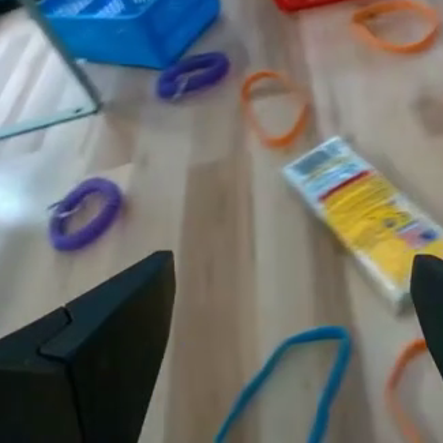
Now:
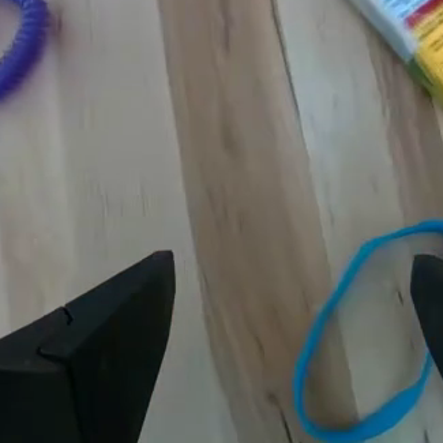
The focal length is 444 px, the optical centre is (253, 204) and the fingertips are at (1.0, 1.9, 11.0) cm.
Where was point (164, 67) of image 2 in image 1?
[180, 231]
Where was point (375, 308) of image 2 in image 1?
[287, 392]
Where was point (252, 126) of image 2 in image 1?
[225, 266]
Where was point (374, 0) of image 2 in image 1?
[302, 189]
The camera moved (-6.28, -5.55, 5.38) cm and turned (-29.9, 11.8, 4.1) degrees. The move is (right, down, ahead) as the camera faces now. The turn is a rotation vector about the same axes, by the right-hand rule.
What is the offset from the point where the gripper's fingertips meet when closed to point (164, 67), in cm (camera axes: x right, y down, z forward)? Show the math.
Match in image 1: (180, 231)
Lens distortion: small
Corrected for the turn = (180, 231) rotated by (29.9, -11.8, -4.1) degrees = (58, -13)
Shift in x = 58 - 164 = -106 px
Pixels from centre = 58 - 253 = -195 px
Depth = (focal length * move right - pixels from centre * move ahead) / shift = (444 * (-6.28) - (-195) * 5.38) / (-106) = (-2788.32 - (-1049.1)) / (-106) = -1739.22 / (-106) = 16.4 cm
Right of the camera = (x - centre x) * depth / focal length = (164 - 253) * 16.4 / 444 = -3.3 cm
Down from the camera = (y - centre y) * depth / focal length = (67 - 204) * 16.4 / 444 = -5.1 cm
From the fingertips = (right, down, depth) - fingertips = (-3.3, -5.1, 16.4) - (1.0, 1.9, 11.0) = (-4.3, -7.0, 5.4) cm
Would the fingertips close on that exact spot? no
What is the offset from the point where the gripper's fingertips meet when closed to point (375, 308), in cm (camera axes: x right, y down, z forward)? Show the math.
Match in image 1: (287, 392)
Lens distortion: small
Corrected for the turn = (287, 392) rotated by (29.9, -11.8, -4.1) degrees = (198, 150)
Shift in x = 198 - 375 = -177 px
Pixels from centre = 198 - 253 = -55 px
Depth = (focal length * move right - pixels from centre * move ahead) / shift = (444 * (-6.28) - (-55) * 5.38) / (-177) = (-2788.32 - (-295.9)) / (-177) = -2492.42 / (-177) = 14.1 cm
Right of the camera = (x - centre x) * depth / focal length = (375 - 253) * 14.1 / 444 = 3.9 cm
Down from the camera = (y - centre y) * depth / focal length = (308 - 204) * 14.1 / 444 = 3.3 cm
From the fingertips = (right, down, depth) - fingertips = (3.9, 3.3, 14.1) - (1.0, 1.9, 11.0) = (2.9, 1.4, 3.1) cm
Would the fingertips close on that exact spot? no
